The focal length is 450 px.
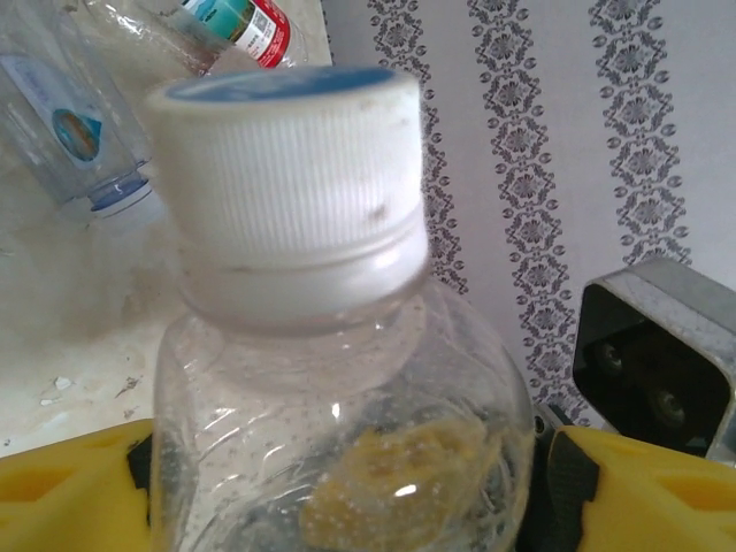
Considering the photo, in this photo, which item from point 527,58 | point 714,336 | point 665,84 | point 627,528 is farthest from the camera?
point 527,58

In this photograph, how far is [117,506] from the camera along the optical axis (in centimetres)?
7.3

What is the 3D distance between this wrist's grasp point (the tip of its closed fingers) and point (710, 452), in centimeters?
8.1

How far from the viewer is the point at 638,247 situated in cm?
54.8

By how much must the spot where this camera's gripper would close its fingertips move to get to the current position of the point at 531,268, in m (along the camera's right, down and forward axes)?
(0.228, -0.049, 0.509)

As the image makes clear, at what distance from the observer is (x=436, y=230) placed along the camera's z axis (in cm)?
64.5

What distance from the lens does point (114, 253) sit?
0.266 meters

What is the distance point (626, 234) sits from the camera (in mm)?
551

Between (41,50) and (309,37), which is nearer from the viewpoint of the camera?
(41,50)

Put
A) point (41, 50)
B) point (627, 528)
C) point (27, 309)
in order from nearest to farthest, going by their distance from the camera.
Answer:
point (627, 528) → point (27, 309) → point (41, 50)

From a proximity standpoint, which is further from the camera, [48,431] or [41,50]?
[41,50]

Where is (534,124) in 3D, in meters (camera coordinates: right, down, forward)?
(0.221, -0.197, 0.572)

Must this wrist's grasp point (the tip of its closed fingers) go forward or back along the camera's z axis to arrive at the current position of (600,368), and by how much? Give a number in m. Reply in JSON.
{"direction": "forward", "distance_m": 0.043}

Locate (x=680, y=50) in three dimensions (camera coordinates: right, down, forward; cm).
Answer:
(35.7, -25.6, 49.9)

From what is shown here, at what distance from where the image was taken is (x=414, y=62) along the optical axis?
617 mm

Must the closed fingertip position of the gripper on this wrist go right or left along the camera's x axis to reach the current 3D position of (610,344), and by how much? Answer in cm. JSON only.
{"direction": "right", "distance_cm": 7.1}

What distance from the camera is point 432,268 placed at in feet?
2.150

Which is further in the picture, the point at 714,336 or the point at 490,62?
the point at 490,62

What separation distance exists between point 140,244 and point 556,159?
0.496 metres

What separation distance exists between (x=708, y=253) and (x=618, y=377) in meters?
0.515

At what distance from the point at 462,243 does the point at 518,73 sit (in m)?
0.228

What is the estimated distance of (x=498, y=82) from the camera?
0.580 metres

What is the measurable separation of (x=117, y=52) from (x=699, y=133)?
0.581 m

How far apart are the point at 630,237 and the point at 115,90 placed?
558 mm

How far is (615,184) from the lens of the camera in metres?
0.546

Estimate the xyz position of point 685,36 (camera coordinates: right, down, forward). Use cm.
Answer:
(36.0, -27.0, 49.6)

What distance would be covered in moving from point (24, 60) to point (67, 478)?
25.5 centimetres
